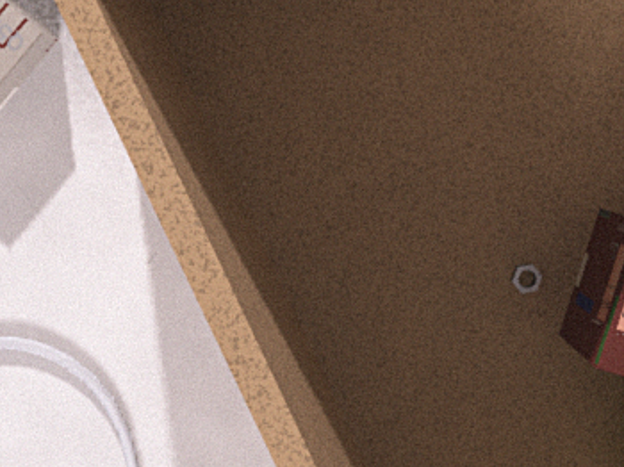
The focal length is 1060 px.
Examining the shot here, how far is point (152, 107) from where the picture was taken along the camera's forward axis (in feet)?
1.157

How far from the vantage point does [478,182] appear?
510 millimetres

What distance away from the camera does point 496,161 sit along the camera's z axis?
0.509m

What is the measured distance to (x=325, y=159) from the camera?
50.9 cm

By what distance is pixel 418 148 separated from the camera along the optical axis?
50.8 cm

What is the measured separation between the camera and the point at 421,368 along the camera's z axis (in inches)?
20.51

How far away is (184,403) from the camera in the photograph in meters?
0.525

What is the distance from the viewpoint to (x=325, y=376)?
0.521 meters

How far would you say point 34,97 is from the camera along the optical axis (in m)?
0.507
